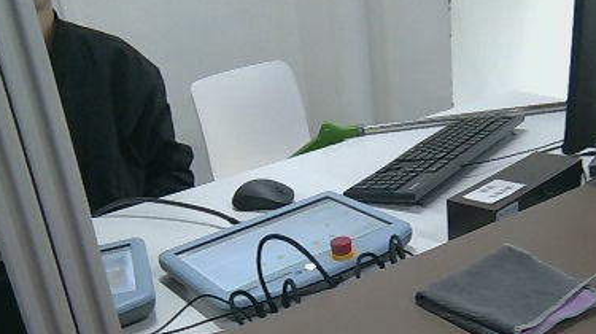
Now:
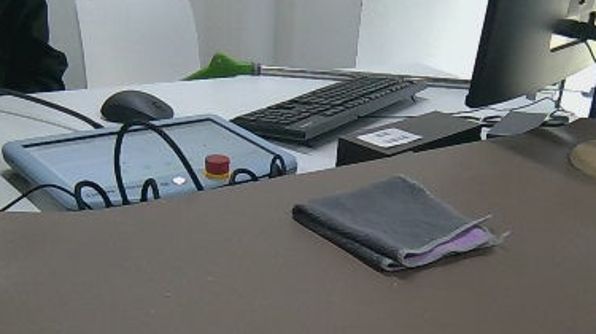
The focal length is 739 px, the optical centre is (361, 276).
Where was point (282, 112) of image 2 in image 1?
[390, 175]
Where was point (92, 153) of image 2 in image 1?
[233, 250]
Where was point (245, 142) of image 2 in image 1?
[362, 215]
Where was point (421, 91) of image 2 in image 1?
[520, 123]
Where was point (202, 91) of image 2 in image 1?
[316, 163]
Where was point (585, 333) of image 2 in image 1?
out of view
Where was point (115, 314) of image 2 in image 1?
out of view
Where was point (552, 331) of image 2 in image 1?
out of view
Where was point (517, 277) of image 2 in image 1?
out of view
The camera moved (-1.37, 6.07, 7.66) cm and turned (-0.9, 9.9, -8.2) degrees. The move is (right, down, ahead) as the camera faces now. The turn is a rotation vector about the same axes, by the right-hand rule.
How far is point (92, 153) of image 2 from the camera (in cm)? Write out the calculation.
In image 1: (233, 250)
Lens distortion: small
With the camera's turn undone = (233, 250) rotated by (0.9, -9.9, 8.2) degrees = (103, 209)
Disparity in y = 209 - 153 = 56 px
Pixels from centre = 209 - 276 = -67 px
Depth = (focal length * move down - pixels from centre * move ahead) / disparity = (739 * 6.07 - (-67) * 7.66) / 56 = (4485.73 - (-513.22)) / 56 = 4998.95 / 56 = 89.3 cm
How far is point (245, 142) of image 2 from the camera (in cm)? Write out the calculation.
In image 1: (362, 215)
Lens distortion: small
With the camera's turn undone = (362, 215) rotated by (0.9, -9.9, 8.2) degrees = (243, 194)
Disparity in y = 194 - 142 = 52 px
Pixels from centre = 194 - 276 = -82 px
Depth = (focal length * move down - pixels from centre * move ahead) / disparity = (739 * 6.07 - (-82) * 7.66) / 52 = (4485.73 - (-628.12)) / 52 = 5113.85 / 52 = 98.3 cm
